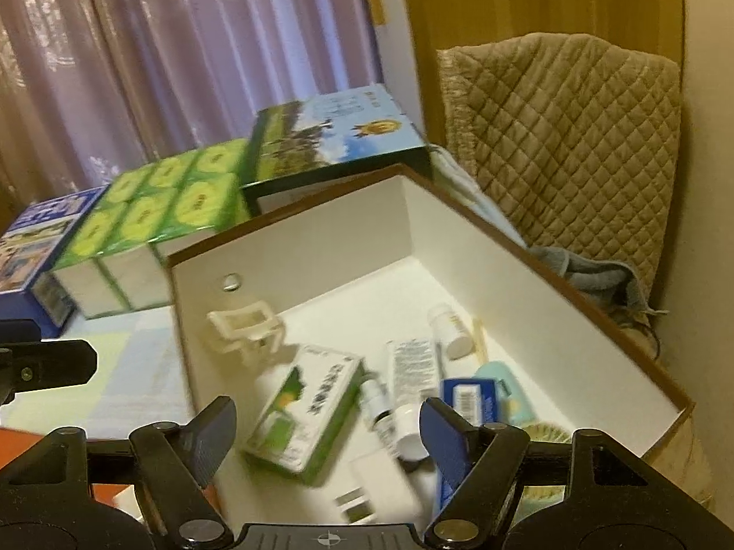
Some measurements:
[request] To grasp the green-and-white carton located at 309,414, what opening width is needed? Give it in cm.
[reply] I'd estimate 6.0 centimetres.
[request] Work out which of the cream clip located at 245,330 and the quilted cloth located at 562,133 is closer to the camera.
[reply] The cream clip.
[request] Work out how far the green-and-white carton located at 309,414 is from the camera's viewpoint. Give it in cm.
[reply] Close to 32.5 centimetres.
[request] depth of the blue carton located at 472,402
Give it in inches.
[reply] I'd estimate 10.3 inches.
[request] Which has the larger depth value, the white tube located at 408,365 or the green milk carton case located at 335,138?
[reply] Probably the green milk carton case.
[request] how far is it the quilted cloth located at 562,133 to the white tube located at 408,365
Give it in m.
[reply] Straight line: 0.445 metres.
